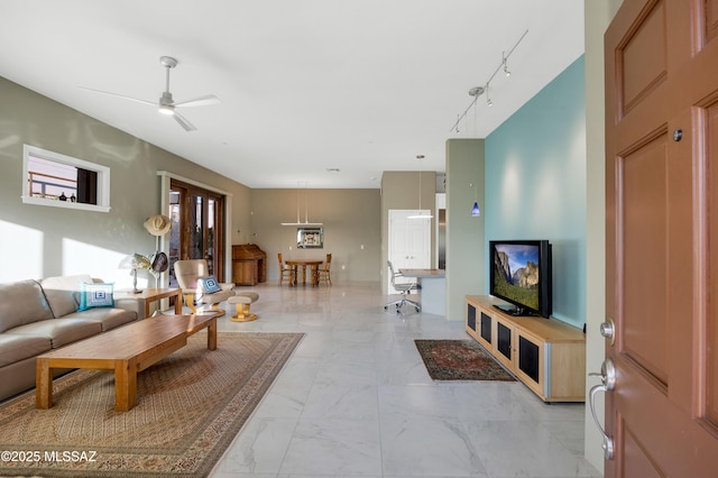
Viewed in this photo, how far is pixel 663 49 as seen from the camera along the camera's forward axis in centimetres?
77

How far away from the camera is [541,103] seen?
3.43 metres

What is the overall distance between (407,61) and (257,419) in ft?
10.4

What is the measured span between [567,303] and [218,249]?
295 inches

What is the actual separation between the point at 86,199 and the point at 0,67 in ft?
5.75

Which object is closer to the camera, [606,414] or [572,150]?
[606,414]

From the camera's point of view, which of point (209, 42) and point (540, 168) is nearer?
point (209, 42)

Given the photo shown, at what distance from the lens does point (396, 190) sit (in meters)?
7.47

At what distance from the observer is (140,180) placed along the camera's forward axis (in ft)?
17.1

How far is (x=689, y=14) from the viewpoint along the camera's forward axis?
678mm

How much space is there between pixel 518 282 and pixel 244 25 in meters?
3.37

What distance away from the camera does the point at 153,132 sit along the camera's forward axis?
4852 mm

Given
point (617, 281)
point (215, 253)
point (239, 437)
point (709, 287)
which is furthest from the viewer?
point (215, 253)

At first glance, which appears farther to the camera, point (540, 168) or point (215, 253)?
point (215, 253)

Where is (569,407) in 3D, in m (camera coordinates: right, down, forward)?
(1.63, 1.30, 2.49)

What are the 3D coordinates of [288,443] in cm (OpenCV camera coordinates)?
(-44, 129, 204)

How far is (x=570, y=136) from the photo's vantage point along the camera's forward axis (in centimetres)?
294

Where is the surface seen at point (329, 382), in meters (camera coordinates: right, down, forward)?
(-0.27, 1.28, 2.90)

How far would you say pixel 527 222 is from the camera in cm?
373

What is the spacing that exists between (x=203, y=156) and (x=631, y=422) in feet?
22.6

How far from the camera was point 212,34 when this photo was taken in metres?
2.52

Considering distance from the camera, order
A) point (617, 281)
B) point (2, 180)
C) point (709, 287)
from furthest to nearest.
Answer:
point (2, 180)
point (617, 281)
point (709, 287)

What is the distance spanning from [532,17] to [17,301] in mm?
5083
